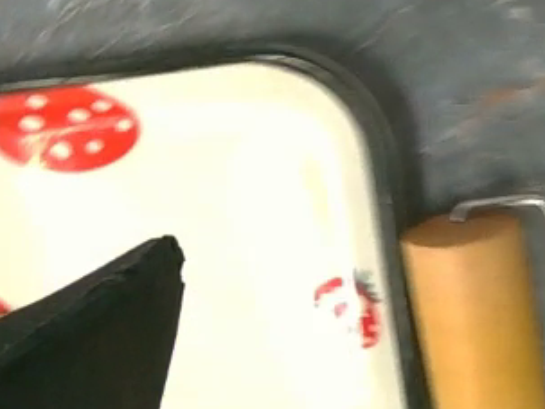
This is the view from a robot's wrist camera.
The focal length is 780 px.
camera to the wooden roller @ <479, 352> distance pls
25.5 centimeters.
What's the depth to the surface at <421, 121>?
27.7 centimeters.
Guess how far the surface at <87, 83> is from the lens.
30.8 centimeters.
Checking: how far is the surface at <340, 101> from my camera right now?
27.6 centimeters.
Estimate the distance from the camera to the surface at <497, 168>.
27.2 centimeters.
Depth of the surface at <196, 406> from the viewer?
34.3 centimeters.
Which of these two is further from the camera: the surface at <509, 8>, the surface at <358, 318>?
The surface at <358, 318>.
